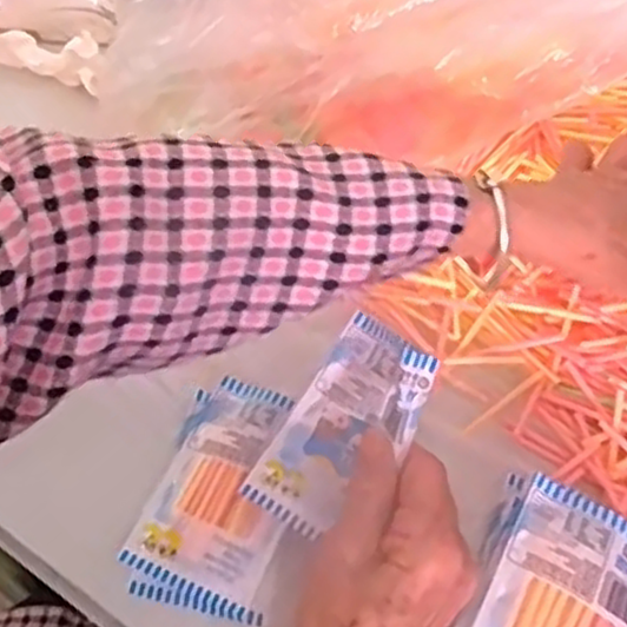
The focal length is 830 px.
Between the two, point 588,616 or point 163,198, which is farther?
point 588,616

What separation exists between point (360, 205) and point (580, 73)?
0.564ft

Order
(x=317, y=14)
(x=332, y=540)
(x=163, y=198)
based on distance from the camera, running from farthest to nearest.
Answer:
(x=317, y=14)
(x=332, y=540)
(x=163, y=198)

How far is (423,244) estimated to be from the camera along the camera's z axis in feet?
1.155

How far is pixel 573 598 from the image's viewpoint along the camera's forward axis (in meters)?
0.366

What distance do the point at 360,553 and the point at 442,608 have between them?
0.038 m

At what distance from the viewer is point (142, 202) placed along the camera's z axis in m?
0.301

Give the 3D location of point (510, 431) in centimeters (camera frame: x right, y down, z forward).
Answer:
(10.2, 5.9, 44.5)

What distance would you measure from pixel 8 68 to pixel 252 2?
0.808 feet

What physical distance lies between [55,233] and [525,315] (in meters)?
0.290

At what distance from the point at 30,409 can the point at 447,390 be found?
0.228 metres

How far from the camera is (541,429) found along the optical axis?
0.445 m

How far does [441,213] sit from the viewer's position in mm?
348

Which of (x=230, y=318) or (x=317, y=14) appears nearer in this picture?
(x=230, y=318)

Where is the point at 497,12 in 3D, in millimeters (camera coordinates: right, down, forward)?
(101, -164, 435)

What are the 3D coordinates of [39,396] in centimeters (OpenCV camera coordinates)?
(-10.0, 2.9, 31.3)

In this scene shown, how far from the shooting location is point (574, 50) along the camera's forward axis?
0.425 meters

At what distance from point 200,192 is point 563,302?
9.82 inches

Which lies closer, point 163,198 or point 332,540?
point 163,198

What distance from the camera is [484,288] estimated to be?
49.4 centimetres

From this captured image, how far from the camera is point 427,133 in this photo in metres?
0.524

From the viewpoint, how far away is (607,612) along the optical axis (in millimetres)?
365

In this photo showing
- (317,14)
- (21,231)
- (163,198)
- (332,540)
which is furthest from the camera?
(317,14)
